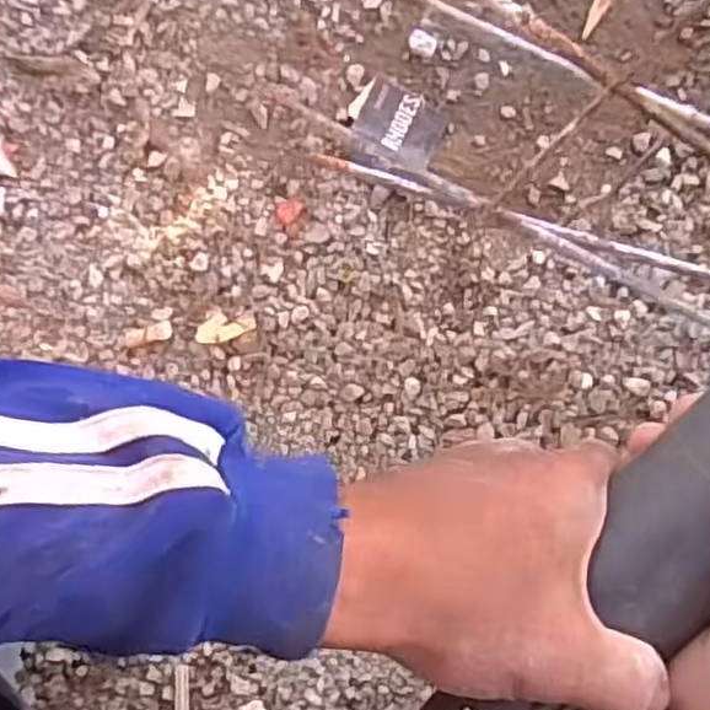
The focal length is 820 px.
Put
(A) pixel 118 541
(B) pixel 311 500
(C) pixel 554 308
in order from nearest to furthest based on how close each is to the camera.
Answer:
(A) pixel 118 541 < (B) pixel 311 500 < (C) pixel 554 308

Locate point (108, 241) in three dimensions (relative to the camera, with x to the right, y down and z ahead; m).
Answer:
(-0.156, -0.073, 0.548)

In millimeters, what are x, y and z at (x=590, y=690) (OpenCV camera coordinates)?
(72, 102, 239)

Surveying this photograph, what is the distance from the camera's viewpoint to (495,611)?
23.8cm

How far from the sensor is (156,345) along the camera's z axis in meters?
0.540

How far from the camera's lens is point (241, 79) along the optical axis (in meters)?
0.542

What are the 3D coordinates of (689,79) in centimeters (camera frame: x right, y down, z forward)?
(22.0, -18.0, 51.9)

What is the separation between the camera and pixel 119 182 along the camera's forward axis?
0.548 meters

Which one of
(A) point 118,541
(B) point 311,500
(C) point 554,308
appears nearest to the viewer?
(A) point 118,541

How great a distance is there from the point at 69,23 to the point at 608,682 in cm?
51.5

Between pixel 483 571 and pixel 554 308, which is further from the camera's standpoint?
pixel 554 308

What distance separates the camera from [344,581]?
0.235 meters

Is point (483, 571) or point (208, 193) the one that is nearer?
point (483, 571)

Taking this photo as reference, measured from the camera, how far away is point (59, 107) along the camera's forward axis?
556mm

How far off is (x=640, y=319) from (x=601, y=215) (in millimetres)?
73

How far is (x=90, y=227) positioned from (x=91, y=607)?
38.4cm

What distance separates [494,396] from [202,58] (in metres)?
0.289

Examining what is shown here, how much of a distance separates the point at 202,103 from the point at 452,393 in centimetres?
24.7

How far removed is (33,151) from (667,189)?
414 millimetres

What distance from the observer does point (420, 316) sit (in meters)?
0.527

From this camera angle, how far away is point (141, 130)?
1.775 ft

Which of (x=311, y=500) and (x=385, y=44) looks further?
(x=385, y=44)

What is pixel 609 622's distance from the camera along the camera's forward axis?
0.256m
